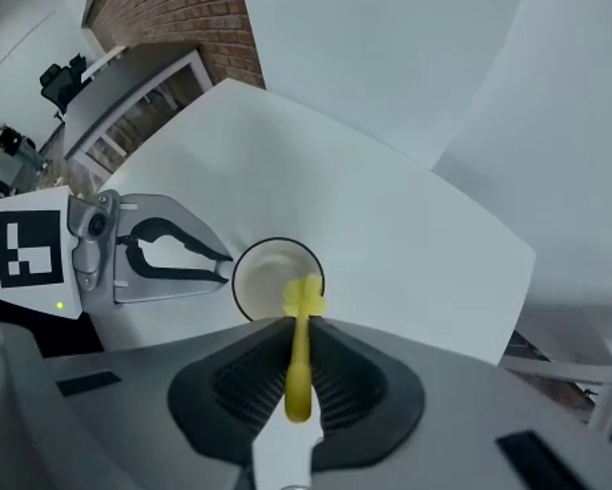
Q: What's the depth to point (329, 394)?
A: About 92 mm
Q: Which one is farther, camera-wise: point (125, 197) or point (162, 310)?
A: Point (162, 310)
Q: Please tell me the depth of point (337, 68) as seen from the camera.
A: About 242 mm
Q: For this image, determine the depth of point (139, 316).
A: About 266 mm
Q: Which is farther away in this picture, point (258, 281) or point (395, 306)?
A: Point (395, 306)
Q: What distance is there between point (258, 281) and point (125, 197)?
A: About 138 mm
